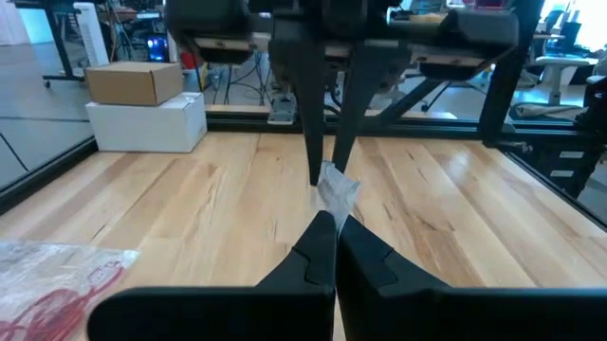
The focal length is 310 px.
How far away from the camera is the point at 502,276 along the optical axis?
299 mm

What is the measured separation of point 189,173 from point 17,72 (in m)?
4.962

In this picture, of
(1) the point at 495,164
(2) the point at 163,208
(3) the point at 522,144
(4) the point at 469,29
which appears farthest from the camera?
(3) the point at 522,144

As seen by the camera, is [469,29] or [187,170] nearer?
[469,29]

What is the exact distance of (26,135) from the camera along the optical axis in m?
2.478

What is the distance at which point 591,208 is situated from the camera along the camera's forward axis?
0.409 meters

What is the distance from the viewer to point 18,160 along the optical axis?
6.901 ft

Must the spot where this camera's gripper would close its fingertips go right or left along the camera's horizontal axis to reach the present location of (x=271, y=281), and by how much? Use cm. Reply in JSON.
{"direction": "left", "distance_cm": 1.7}

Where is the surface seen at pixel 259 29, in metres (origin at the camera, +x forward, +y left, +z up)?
(0.176, 0.027, 0.082)

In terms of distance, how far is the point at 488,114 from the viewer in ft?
1.944

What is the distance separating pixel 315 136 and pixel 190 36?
88 mm

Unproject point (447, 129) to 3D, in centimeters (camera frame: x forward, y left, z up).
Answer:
(61.4, -28.3, 8.9)

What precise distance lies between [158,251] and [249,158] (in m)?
0.232

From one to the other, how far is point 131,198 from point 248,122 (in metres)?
0.281

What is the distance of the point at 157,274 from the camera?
28.9 cm

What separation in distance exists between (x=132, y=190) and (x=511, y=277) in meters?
0.461

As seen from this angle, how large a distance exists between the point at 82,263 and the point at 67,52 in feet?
13.716

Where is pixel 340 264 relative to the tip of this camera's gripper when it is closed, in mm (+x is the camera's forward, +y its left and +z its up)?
(-22, 0, -7)

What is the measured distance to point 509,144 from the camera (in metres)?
0.582

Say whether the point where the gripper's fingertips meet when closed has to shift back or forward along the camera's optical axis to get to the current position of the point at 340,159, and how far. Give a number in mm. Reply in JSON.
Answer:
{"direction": "forward", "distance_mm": 60}

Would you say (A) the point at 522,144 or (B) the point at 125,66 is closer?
(B) the point at 125,66

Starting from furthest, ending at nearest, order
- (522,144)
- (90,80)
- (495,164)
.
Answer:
1. (522,144)
2. (495,164)
3. (90,80)

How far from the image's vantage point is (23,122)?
107.24 inches

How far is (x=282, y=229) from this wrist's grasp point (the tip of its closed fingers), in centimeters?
25.2

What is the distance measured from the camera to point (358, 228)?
8.8 cm

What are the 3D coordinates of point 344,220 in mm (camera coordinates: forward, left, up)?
(95, -12, -14)

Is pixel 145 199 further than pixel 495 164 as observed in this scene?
No
